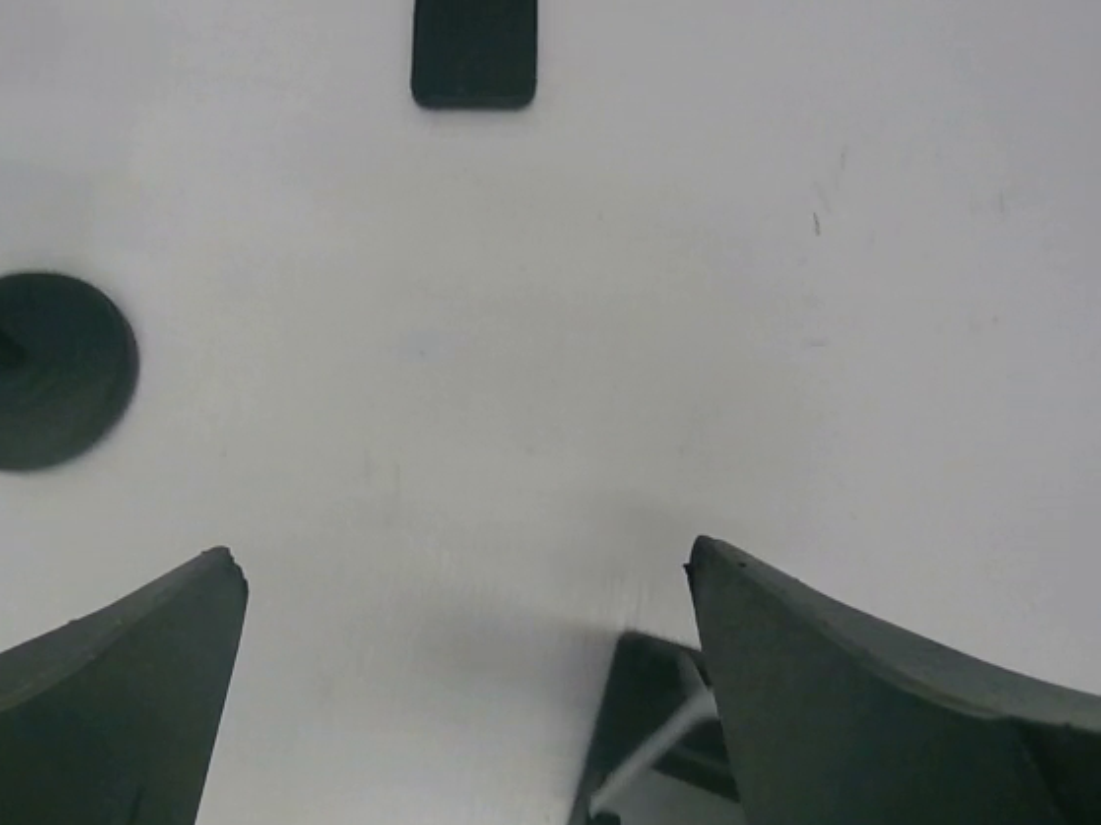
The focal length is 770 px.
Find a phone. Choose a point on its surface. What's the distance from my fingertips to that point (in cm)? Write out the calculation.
Where the fingertips would meet: at (465, 558), depth ≈ 14.9 cm
Phone: at (473, 28), depth ≈ 43.7 cm
Ahead = object depth - fingertip depth = 43.7 - 14.9 = 28.8 cm
Right of the fingertips ≈ 0.2 cm
Down from the fingertips ≈ -26.9 cm
Straight-line distance = sqrt(ahead^2 + right^2 + down^2) = sqrt(28.8^2 + 0.2^2 + (-26.9)^2) = 39.4 cm
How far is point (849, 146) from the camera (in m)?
0.423
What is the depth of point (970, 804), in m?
0.066
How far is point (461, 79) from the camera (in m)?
0.431
